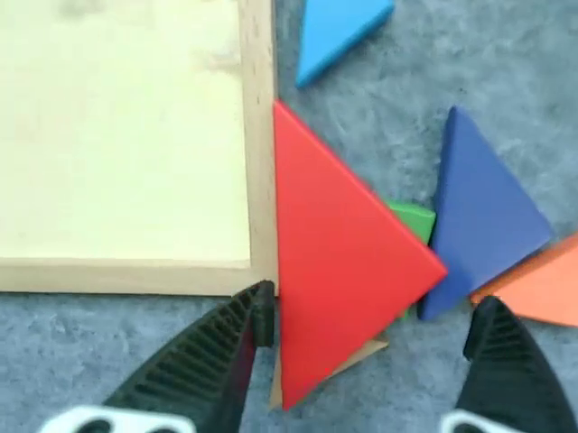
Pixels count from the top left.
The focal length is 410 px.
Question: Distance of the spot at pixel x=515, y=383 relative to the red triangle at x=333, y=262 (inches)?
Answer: Around 2.2in

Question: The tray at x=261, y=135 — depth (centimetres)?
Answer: Around 12.8cm

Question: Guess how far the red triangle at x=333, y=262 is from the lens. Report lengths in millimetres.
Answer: Around 124mm

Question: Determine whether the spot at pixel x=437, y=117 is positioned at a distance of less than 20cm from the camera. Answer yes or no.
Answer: Yes

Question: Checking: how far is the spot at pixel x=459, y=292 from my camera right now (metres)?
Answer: Around 0.128m

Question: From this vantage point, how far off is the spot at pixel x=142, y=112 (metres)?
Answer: Around 0.134m

